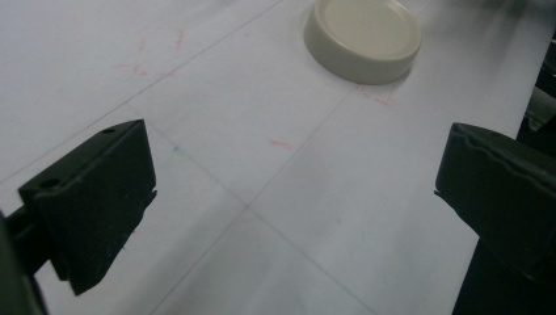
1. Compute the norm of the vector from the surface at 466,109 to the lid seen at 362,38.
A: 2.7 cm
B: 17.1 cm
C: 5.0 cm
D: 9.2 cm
D
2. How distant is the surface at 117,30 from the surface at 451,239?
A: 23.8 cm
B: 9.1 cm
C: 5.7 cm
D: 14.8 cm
A
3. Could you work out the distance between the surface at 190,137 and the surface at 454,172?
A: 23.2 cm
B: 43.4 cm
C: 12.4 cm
C
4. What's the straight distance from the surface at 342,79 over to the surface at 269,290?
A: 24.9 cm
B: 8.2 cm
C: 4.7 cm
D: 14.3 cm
D
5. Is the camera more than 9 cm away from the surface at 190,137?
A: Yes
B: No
A
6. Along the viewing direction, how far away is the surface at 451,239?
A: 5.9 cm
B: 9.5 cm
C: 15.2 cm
C
